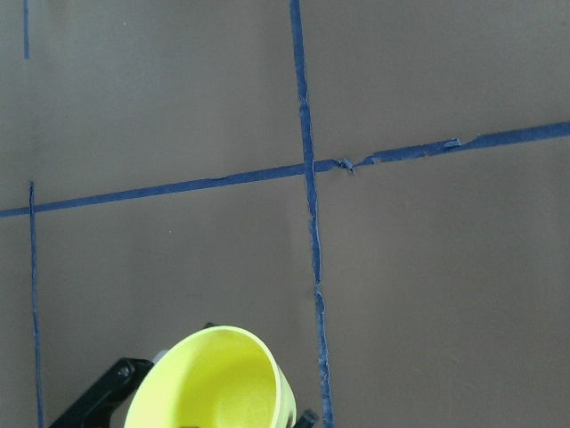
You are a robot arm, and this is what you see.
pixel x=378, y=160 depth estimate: 347 millimetres.
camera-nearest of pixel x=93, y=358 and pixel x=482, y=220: Pixel x=482, y=220.
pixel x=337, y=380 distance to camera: 359 millimetres.
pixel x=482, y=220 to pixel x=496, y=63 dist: 119 millimetres.
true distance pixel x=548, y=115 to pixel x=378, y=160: 125 millimetres.
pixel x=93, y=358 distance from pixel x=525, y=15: 549 millimetres.
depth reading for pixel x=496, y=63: 310 millimetres.
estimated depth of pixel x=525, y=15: 302 millimetres.
